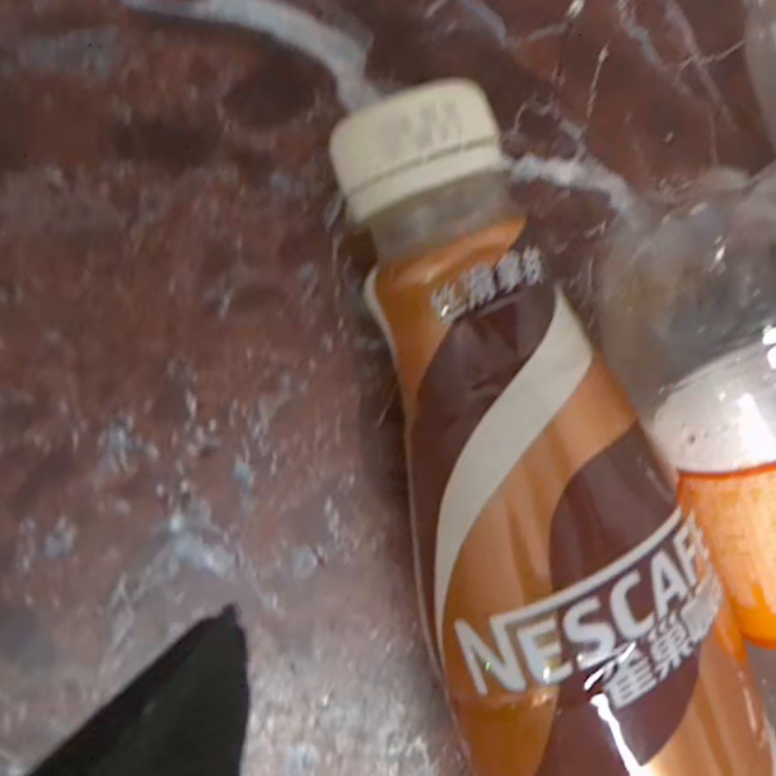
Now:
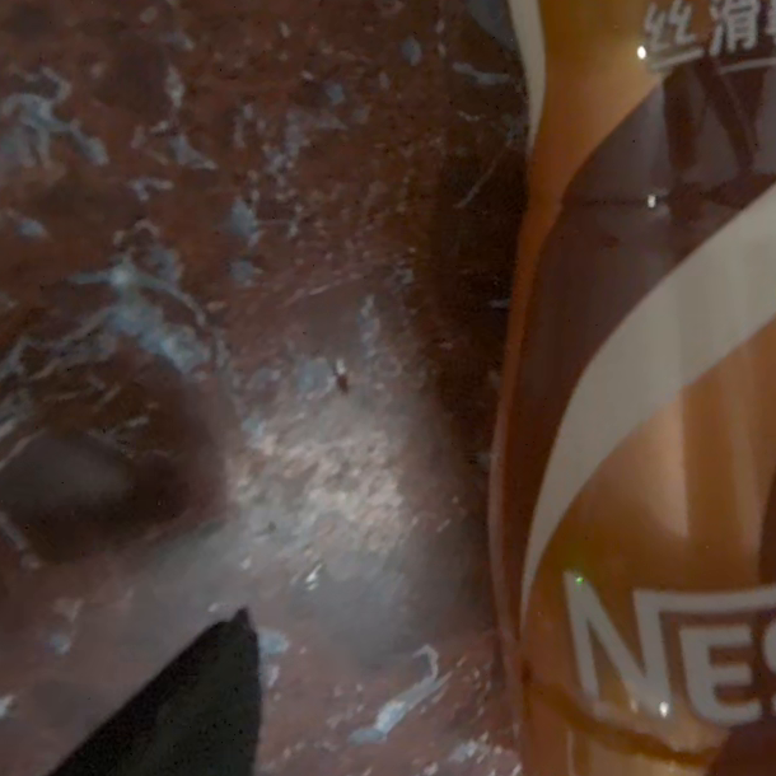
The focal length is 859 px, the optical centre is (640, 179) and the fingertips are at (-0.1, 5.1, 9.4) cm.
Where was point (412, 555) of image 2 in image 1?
[391, 672]
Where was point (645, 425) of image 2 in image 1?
[476, 523]
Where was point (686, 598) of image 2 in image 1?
[516, 613]
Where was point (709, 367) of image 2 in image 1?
[504, 478]
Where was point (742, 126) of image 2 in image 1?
[509, 335]
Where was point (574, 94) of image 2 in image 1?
[411, 347]
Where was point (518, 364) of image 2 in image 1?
[416, 515]
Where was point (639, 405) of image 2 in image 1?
[471, 513]
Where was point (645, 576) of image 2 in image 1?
[493, 608]
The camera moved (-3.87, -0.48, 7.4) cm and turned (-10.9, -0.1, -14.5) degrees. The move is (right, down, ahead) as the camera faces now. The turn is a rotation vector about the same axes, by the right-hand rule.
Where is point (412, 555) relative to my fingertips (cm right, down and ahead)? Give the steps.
In image 1: (391, 672)
Lens distortion: small, but non-square pixels can throw off triangulation
Estimated depth ≈ 12.6 cm
Right of the camera ≈ -3.4 cm
Down from the camera ≈ 5.2 cm
From the fingertips = (right, down, depth) - fingertips = (-3.4, 5.2, 12.6) - (-0.1, 5.1, 9.4) = (-3.3, 0.1, 3.2) cm
Between the fingers? no
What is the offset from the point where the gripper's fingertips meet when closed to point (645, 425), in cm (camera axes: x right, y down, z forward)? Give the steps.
In image 1: (476, 523)
Lens distortion: small
Corrected for the turn = (476, 523) rotated by (10.9, 0.1, 14.5) degrees = (429, 298)
Disparity in x = 429 - 645 = -216 px
Pixels from centre = 429 - 640 = -211 px
Depth = (focal length × move right - pixels from centre × move ahead) / disparity = (859 × (-3.87) - (-211) × 7.4) / (-216) = (-3324.33 - (-1561.4)) / (-216) = -1762.93 / (-216) = 8.2 cm
Right of the camera = (x - centre x) × depth / focal length = (645 - 640) × 8.2 / 859 = 0.0 cm
Down from the camera = (y - centre y) × depth / focal length = (425 - 179) × 8.2 / 859 = 2.3 cm
From the fingertips = (right, down, depth) - fingertips = (0.0, 2.3, 8.2) - (-0.1, 5.1, 9.4) = (0.1, -2.8, -1.2) cm
Between the fingers? no
